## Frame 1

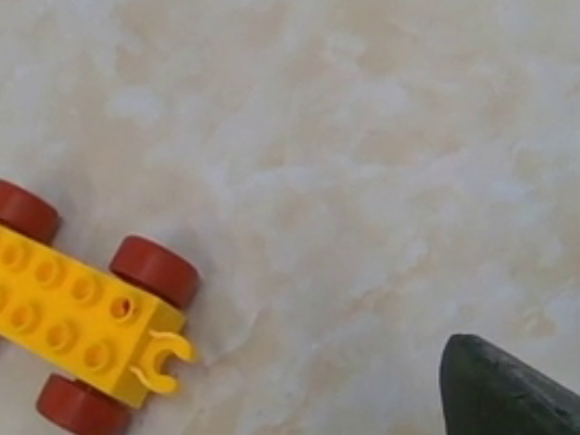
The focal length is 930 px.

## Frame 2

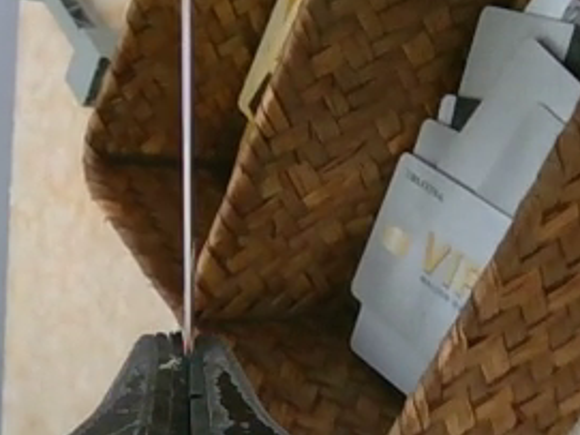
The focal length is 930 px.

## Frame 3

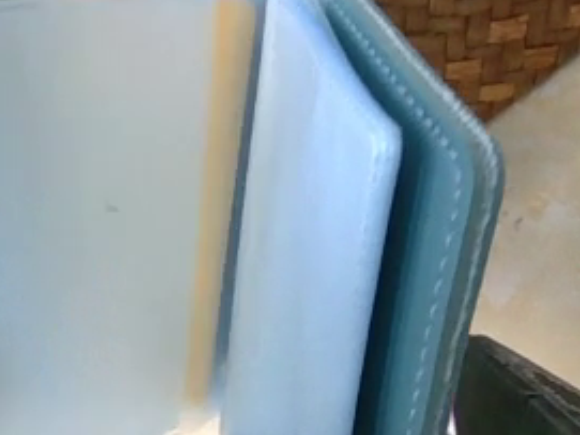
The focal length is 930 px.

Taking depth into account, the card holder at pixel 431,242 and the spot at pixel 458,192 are 0.007 m apart.
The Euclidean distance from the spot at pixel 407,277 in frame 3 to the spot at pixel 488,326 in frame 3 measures 0.208 m.
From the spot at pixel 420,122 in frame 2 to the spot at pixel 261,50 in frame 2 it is 0.086 m.
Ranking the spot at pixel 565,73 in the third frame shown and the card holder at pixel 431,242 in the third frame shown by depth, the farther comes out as the spot at pixel 565,73 in the third frame shown.
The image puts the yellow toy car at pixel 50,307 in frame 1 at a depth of 0.284 m.
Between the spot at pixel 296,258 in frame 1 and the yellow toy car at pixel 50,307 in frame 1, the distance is 0.079 m.
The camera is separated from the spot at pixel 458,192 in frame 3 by 0.087 m.
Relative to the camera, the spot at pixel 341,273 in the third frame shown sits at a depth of 0.099 m.
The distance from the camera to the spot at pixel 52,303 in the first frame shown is 0.284 m.
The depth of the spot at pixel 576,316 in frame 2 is 0.234 m.
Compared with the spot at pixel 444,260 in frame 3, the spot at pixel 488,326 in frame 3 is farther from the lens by 0.205 m.
